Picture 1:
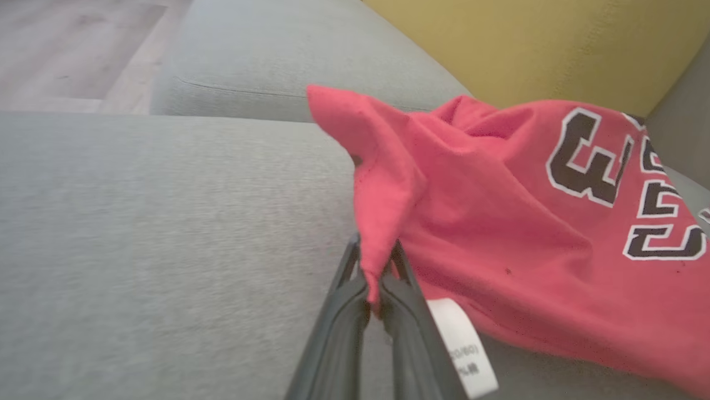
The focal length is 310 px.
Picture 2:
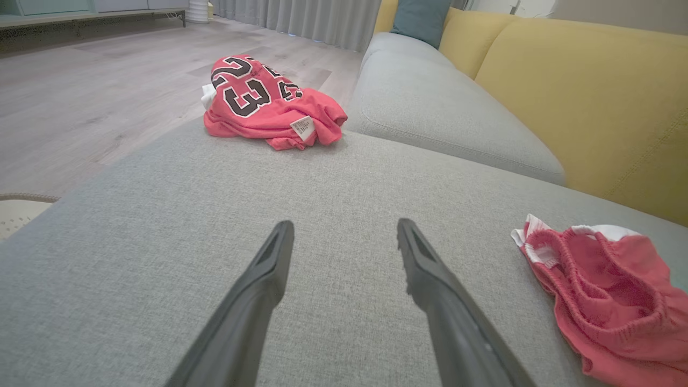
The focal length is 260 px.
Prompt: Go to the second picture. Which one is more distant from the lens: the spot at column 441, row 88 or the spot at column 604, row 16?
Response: The spot at column 604, row 16.

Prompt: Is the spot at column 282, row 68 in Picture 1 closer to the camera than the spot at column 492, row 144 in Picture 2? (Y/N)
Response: Y.

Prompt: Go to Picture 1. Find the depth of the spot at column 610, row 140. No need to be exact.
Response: 161 mm.

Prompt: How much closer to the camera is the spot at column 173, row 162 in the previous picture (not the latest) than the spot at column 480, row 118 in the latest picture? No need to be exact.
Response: 465 mm.

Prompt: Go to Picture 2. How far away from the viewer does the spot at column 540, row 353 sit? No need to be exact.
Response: 183 mm.

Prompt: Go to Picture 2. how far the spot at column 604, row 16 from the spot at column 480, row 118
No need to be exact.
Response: 1029 mm.

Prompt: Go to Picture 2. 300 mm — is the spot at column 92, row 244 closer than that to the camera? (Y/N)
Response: Y.

